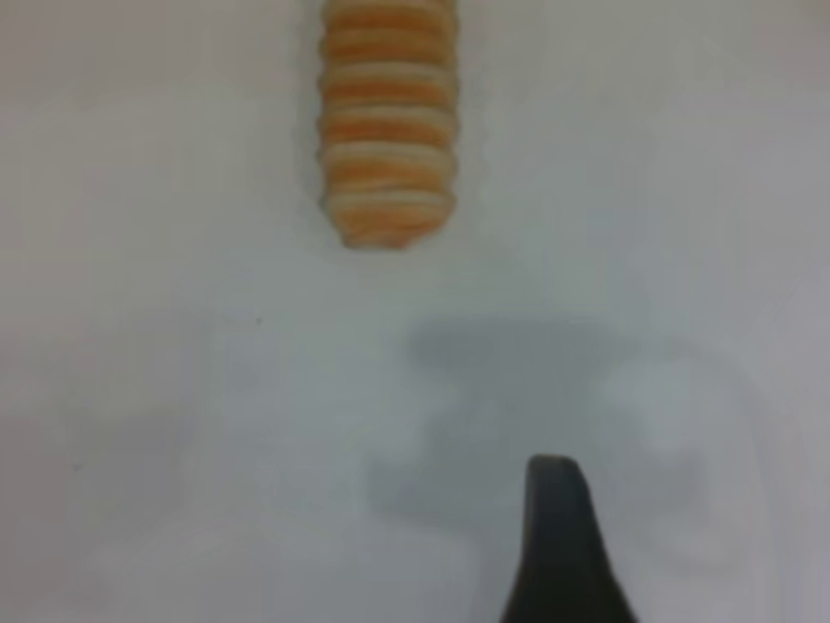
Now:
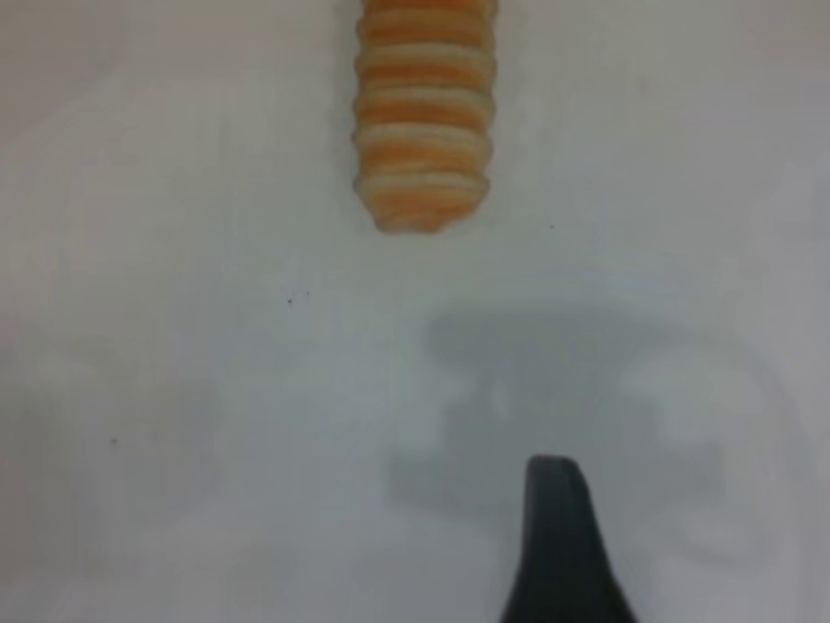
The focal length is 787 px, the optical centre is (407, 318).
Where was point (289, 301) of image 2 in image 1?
[257, 322]
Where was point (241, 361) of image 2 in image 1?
[210, 383]
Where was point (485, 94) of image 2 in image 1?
[449, 111]
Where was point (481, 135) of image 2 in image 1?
[446, 152]
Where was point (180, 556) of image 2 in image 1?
[151, 584]
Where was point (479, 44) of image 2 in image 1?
[441, 62]
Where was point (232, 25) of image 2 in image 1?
[193, 45]
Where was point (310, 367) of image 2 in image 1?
[280, 388]
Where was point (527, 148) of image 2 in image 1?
[492, 163]
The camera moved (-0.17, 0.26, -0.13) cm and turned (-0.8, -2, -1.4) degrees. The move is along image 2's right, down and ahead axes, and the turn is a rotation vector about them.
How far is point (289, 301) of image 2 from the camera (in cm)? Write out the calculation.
Match in image 1: (257, 322)
Lens distortion: small
Corrected for the turn = (257, 322) rotated by (0.8, 2, 1.4) degrees = (285, 308)
Parallax in y = 308 - 301 = 7 px, too small to triangulate
Estimated depth ~ 37.5 cm
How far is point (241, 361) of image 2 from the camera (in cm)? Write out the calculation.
Match in image 1: (210, 383)
Lens distortion: small
Corrected for the turn = (210, 383) rotated by (0.8, 2, 1.4) degrees = (238, 367)
Parallax in y = 367 - 361 = 6 px, too small to triangulate
Estimated depth ~ 37.2 cm
